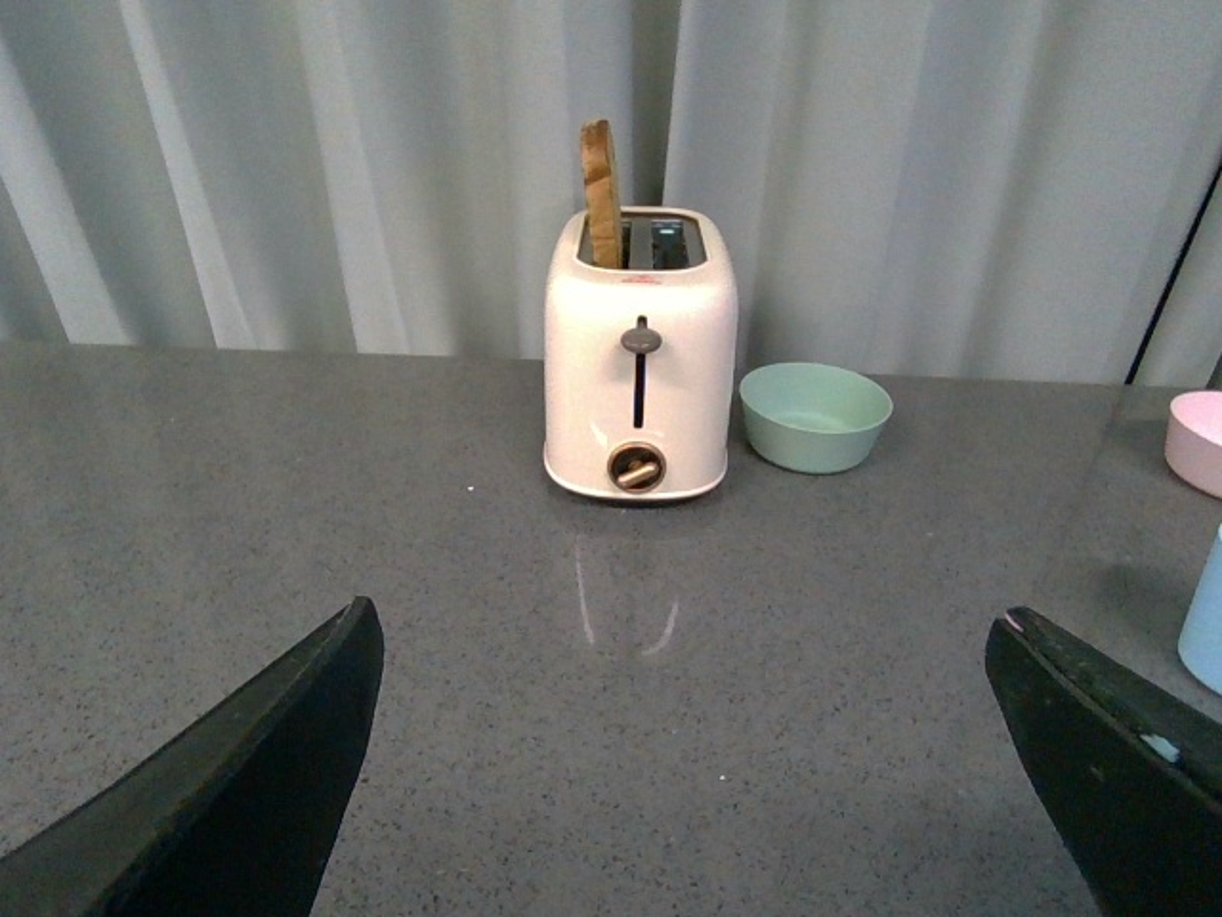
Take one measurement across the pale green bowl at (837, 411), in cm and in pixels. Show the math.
Actual span ~ 11.5 cm
Opposite edges: (745, 418), (888, 418)
Apparent span = 888 - 745 = 143 px
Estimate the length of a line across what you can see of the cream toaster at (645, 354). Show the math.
Actual span ~ 12.2 cm
Opposite edges: (545, 354), (734, 354)
Apparent span = 734 - 545 = 189 px
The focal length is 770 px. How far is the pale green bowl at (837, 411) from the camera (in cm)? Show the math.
Depth = focal length * actual span / apparent span = 770 * 11.5 / 143 = 61.9 cm
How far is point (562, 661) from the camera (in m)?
0.42
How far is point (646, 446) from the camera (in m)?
0.50
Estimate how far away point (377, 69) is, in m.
0.62
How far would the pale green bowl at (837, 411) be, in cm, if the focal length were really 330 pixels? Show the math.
Depth = focal length * actual span / apparent span = 330 * 11.5 / 143 = 26.5 cm
